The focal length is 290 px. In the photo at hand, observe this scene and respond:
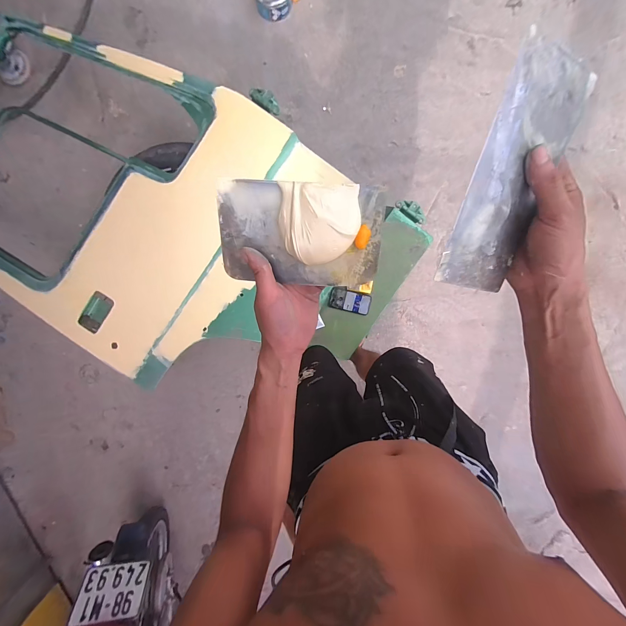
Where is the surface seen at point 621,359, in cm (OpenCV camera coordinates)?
(157.1, 23.7, 146.1)

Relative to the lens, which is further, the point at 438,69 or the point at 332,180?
the point at 438,69

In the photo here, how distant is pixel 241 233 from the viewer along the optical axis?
11.92 inches

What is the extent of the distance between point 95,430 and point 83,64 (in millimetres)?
1621

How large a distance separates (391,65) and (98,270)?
1.431 meters

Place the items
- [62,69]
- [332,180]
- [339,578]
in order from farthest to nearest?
[62,69] → [332,180] → [339,578]

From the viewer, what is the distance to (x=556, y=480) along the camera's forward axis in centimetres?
32.5

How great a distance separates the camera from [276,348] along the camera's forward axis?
1.056ft

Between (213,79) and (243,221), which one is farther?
(213,79)

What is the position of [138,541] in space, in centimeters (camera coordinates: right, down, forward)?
(-63.7, 83.1, 104.5)

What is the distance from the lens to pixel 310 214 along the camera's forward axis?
0.279 metres

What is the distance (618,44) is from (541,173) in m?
1.782

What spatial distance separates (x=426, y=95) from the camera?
1216 millimetres

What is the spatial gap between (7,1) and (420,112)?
1817 millimetres

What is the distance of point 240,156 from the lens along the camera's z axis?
3.262 feet

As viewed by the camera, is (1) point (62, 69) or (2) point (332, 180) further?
(1) point (62, 69)

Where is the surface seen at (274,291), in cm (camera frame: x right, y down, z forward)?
(-4.1, -2.3, 30.7)

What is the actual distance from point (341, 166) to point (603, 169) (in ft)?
3.780

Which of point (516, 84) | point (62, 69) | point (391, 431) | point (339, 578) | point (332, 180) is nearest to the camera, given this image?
point (339, 578)

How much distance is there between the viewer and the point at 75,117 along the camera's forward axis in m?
1.231

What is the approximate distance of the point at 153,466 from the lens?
1340 millimetres

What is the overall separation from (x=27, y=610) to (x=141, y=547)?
2.588 feet

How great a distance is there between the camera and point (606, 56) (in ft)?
3.985
